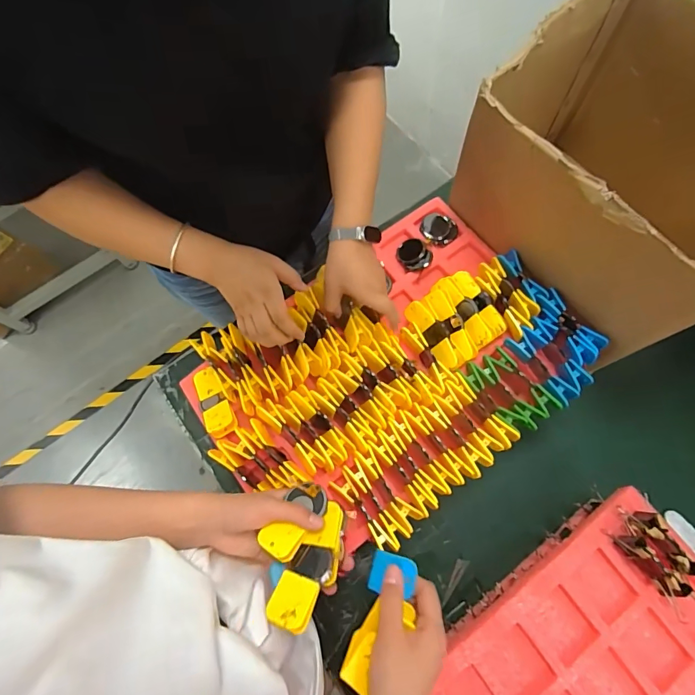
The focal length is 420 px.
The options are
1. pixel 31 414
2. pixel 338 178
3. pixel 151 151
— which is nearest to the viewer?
pixel 151 151

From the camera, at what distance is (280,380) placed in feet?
1.835

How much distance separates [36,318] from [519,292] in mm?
1713

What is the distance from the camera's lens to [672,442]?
658 mm

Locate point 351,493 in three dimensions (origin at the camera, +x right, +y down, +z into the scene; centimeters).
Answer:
(0.5, 18.0, 51.6)

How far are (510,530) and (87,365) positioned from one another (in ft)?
4.981

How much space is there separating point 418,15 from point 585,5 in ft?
3.224

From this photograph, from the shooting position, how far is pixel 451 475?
1.678 ft

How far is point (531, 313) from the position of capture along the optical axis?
0.578 metres

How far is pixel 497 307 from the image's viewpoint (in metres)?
0.601

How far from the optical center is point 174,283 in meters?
0.724

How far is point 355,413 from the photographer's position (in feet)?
1.777

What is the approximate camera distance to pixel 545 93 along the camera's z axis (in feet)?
1.962

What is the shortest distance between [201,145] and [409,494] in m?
0.483

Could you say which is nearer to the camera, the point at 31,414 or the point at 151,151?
the point at 151,151

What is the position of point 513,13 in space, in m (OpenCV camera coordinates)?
(0.450, -0.905, 1.137)

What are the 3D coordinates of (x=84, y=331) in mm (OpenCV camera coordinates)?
(-990, -61, 1580)

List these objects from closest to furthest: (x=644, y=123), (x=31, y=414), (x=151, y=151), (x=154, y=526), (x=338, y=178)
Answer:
1. (x=154, y=526)
2. (x=151, y=151)
3. (x=338, y=178)
4. (x=644, y=123)
5. (x=31, y=414)

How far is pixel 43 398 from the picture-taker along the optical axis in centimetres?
150.2

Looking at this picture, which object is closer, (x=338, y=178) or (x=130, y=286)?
(x=338, y=178)

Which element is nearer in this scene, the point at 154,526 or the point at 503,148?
the point at 154,526

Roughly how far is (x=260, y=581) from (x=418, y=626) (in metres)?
0.167

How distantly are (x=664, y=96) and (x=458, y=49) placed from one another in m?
0.927
